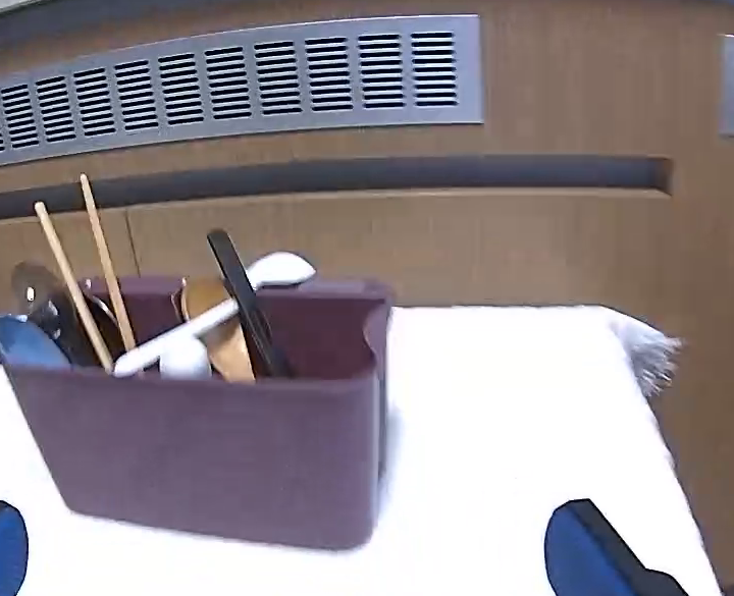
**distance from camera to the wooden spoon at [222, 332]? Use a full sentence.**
Seen from the camera, the wooden spoon at [222, 332] lies at a depth of 29.7 centimeters.

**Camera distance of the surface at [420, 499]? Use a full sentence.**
The distance from the camera to the surface at [420, 499] comes out to 32.2 centimeters.

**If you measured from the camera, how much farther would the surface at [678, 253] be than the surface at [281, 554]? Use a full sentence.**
The depth of the surface at [678, 253] exceeds that of the surface at [281, 554] by 18.3 centimeters.

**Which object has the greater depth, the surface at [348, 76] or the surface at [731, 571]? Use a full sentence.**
Of the surface at [348, 76] and the surface at [731, 571], the one sitting further away is the surface at [731, 571].

